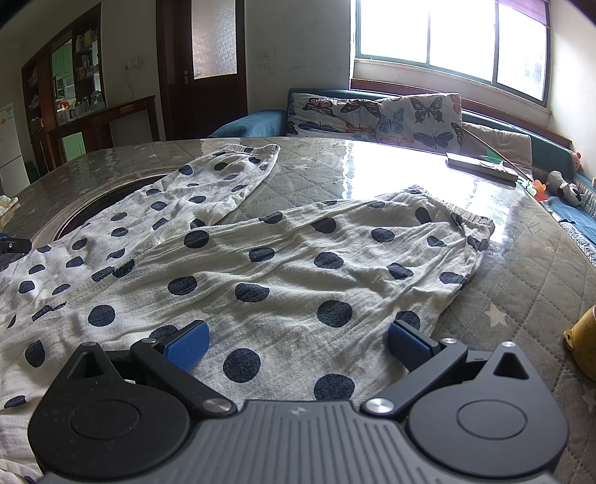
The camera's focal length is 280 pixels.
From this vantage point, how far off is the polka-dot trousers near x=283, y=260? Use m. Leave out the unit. 0.20
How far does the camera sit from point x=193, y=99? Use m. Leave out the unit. 2.01
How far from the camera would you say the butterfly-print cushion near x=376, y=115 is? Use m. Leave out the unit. 1.41
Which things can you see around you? I can see a spotted garment, a table, a sofa, cushions, soft toys, a window, a door and wooden shelving.
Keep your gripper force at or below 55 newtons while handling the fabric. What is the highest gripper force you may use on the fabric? I may use up to 55 newtons.
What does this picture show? It shows a polka-dot garment laid out on a table in a living area, with a sofa and a window behind it.
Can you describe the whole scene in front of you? I'm looking across a table with a grey-brown quilted-look cover, where a white garment with dark polka dots is spread out in front of my gripper. Behind the table is a blue sofa with patterned cushions beneath a bright window. A dark wooden door and wooden shelving stand further back on the left.
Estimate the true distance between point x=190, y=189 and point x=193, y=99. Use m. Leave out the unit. 2.31
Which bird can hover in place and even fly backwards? The hummingbird
